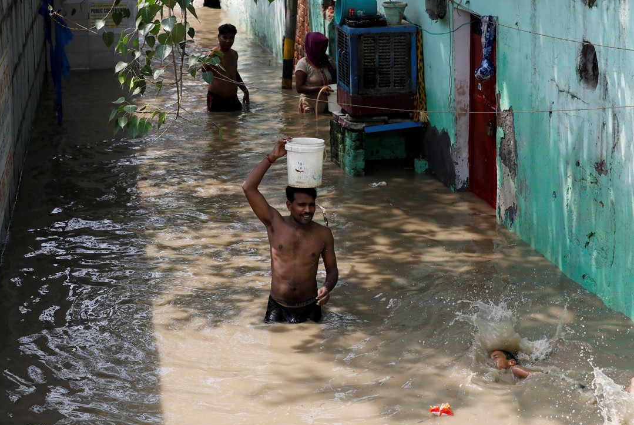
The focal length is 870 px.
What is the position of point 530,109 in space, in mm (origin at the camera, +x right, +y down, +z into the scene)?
(1782, -859, 7304)

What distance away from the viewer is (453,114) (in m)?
8.99

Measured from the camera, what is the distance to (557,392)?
17.0 ft

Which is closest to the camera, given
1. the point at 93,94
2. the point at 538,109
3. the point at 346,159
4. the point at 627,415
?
the point at 627,415

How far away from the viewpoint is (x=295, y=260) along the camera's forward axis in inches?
238

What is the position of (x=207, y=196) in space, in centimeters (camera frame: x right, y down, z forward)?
(-115, -17, 908)

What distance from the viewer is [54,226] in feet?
27.1

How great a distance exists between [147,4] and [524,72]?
321 centimetres

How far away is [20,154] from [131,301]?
389 centimetres

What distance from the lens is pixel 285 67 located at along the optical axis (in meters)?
14.1

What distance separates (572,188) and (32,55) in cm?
802

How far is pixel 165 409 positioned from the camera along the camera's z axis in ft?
16.9

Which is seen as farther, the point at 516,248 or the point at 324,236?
the point at 516,248

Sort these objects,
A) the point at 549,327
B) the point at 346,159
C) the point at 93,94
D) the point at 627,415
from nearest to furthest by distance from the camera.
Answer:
the point at 627,415 < the point at 549,327 < the point at 346,159 < the point at 93,94

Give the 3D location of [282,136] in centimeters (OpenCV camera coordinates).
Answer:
(-45, -98, 1120)

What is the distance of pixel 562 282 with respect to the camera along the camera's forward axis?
6719 millimetres

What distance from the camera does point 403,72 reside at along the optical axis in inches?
380

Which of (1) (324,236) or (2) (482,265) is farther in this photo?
(2) (482,265)

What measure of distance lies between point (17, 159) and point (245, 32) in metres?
11.0

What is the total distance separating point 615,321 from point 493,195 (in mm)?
2727

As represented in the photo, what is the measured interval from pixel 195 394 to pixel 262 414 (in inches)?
19.4

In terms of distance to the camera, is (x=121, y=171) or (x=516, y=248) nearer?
(x=516, y=248)

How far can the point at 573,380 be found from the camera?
5.30m
